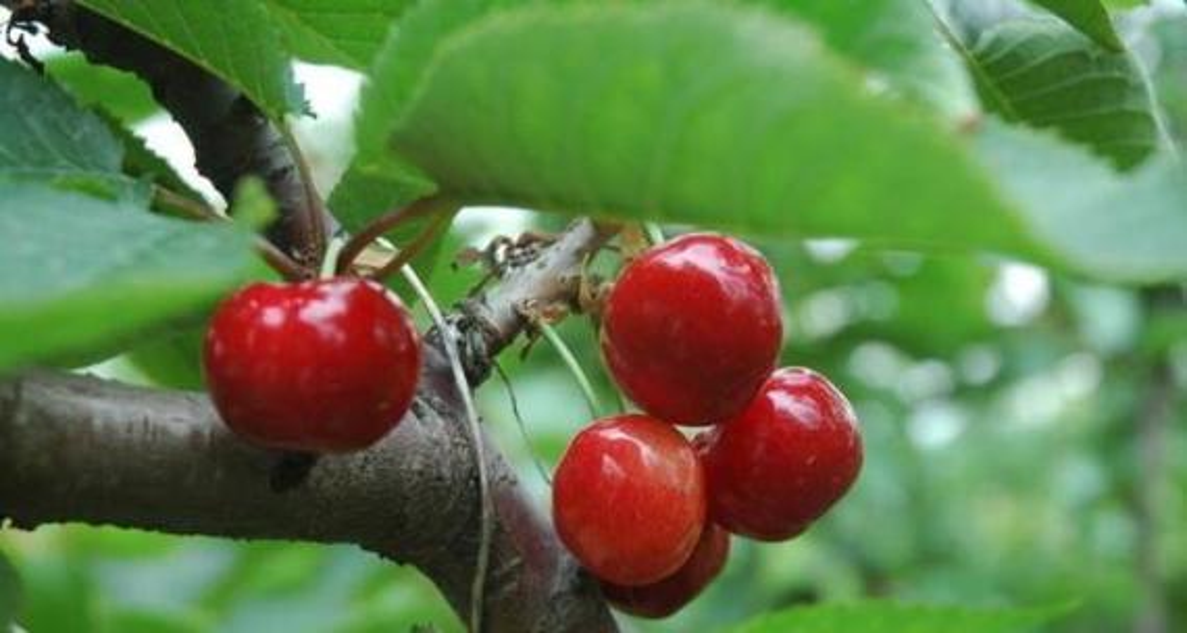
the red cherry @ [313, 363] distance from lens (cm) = 33.2
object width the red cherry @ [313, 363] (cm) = 2.5
